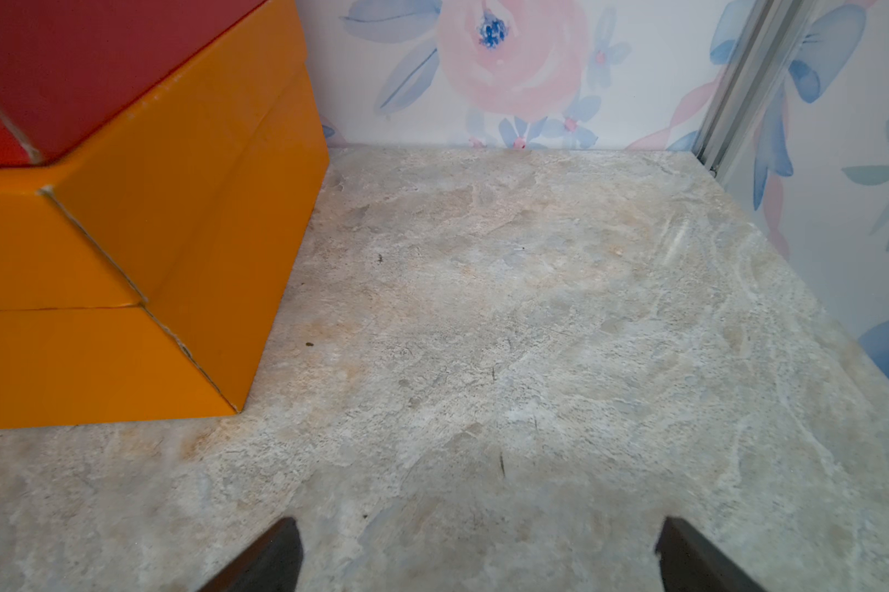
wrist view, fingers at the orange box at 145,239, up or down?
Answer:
Up.
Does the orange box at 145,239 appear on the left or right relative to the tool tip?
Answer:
Left.
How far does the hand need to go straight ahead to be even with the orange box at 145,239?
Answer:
6.4 cm.
